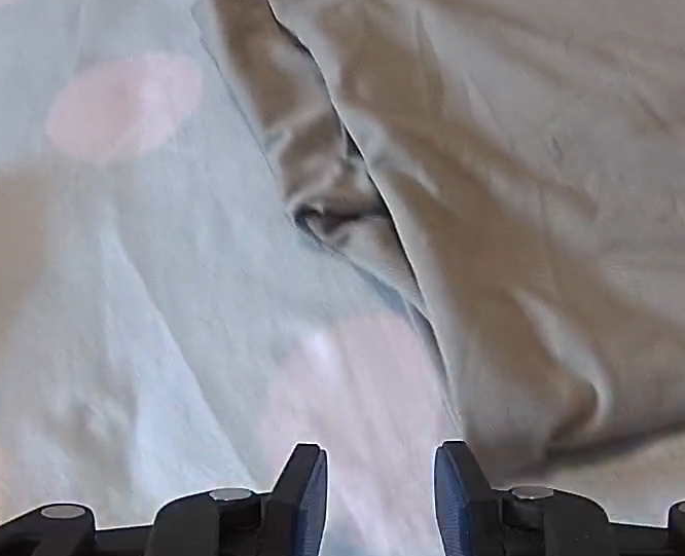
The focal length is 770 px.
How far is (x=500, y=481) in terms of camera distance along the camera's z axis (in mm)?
176

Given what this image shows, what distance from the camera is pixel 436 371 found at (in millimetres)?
204

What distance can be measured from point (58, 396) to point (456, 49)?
18.1 centimetres

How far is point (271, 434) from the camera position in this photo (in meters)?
0.201

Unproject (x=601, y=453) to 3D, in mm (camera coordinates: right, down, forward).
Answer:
(63, 44, 178)

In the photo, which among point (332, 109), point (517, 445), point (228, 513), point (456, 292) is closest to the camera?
point (228, 513)

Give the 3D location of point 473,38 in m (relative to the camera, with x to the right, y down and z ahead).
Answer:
(0.047, -0.088, 0.268)

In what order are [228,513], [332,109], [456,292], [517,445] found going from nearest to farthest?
[228,513] → [517,445] → [456,292] → [332,109]

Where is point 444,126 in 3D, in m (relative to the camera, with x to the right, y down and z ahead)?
(0.033, -0.049, 0.244)

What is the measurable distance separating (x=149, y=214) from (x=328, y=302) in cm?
8.0

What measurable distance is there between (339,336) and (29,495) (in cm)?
10.2

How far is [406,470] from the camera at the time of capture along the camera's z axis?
0.187 metres

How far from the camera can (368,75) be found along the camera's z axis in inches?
10.25

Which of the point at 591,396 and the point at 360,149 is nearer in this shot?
the point at 591,396

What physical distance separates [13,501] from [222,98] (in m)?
0.172

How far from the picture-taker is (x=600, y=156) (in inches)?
9.25

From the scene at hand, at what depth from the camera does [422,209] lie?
22.2 centimetres

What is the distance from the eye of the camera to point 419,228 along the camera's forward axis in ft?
0.710

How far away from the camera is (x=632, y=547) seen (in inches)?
3.58

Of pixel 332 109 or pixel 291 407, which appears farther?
pixel 332 109

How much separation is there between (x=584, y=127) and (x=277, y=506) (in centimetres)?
17.7

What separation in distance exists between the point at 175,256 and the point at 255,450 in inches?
3.09

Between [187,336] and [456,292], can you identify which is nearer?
[456,292]
